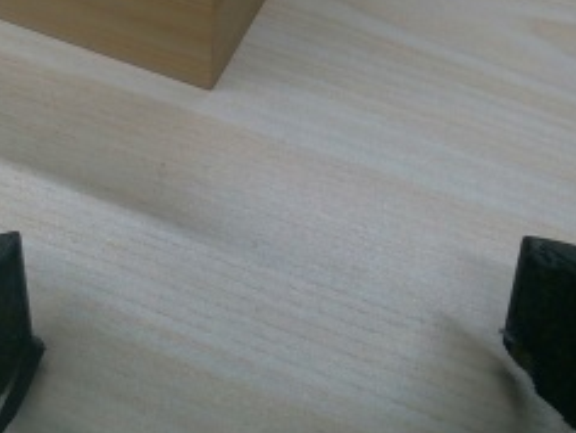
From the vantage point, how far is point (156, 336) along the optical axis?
0.324ft

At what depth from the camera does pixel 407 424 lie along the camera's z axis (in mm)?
99

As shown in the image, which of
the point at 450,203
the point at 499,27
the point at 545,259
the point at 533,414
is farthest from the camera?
the point at 499,27

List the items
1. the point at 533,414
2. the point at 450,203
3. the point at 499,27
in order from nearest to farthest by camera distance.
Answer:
the point at 533,414
the point at 450,203
the point at 499,27

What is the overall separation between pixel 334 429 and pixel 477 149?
0.075 meters

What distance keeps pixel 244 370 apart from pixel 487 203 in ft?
0.220

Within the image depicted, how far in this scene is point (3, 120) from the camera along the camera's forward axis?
0.383 ft

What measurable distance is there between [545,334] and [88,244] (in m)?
0.083

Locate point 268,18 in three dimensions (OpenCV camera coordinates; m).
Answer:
(-0.006, -0.054, 0.145)

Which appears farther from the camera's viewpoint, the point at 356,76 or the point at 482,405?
the point at 356,76

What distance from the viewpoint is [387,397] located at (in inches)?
3.96

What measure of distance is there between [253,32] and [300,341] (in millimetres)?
83

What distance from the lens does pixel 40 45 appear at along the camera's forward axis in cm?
12.9

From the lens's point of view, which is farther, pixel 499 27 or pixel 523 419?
pixel 499 27

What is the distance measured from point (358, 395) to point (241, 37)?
0.300ft

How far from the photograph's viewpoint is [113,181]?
113 millimetres

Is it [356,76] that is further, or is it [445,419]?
[356,76]

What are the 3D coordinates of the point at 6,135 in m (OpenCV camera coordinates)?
(-0.065, -0.019, 0.115)

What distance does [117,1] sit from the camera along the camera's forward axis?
113 mm

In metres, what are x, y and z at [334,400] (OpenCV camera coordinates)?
(0.008, 0.034, 0.099)

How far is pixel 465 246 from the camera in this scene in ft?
0.390

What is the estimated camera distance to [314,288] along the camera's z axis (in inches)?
4.28
